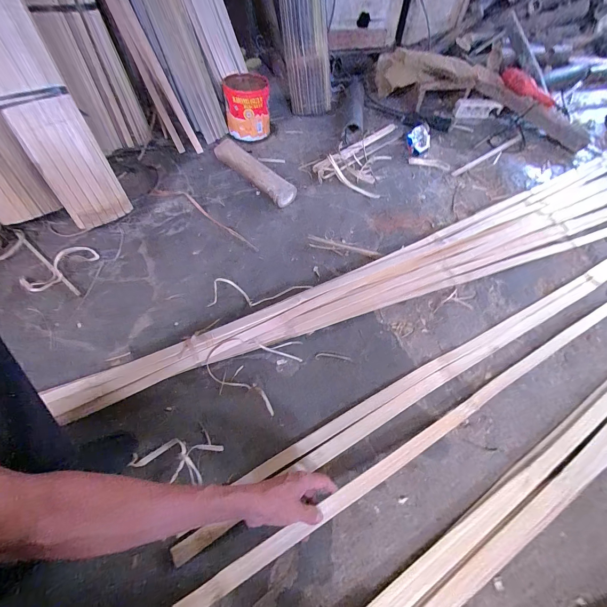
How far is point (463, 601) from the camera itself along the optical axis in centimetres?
43.2

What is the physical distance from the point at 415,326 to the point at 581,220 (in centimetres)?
70.9

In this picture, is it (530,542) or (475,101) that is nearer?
(530,542)

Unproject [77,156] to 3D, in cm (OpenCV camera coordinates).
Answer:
(-53.1, -34.4, 71.6)

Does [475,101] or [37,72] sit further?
[475,101]

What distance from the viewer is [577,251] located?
863 millimetres

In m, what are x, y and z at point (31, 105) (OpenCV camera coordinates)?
(-0.565, -0.412, 0.635)

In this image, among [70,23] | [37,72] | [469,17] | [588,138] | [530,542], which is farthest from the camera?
[469,17]

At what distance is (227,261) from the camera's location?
0.771 metres

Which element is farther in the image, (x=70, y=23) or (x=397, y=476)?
(x=70, y=23)

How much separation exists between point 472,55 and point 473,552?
6.529ft

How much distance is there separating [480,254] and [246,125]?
2.897ft

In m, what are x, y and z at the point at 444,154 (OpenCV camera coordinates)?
(0.514, -0.544, 1.118)

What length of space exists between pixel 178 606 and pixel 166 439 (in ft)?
0.725

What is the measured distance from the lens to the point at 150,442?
20.57 inches

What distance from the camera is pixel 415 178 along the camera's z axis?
101.3 cm

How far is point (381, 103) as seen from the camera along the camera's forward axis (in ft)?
3.995

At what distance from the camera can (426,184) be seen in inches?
39.64

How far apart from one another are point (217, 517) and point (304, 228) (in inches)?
26.54

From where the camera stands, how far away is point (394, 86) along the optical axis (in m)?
1.239

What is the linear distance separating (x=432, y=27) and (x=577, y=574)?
6.349 ft

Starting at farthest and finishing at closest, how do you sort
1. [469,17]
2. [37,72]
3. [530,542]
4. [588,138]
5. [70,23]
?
[469,17] → [588,138] → [70,23] → [37,72] → [530,542]

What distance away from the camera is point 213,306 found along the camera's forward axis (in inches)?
26.73
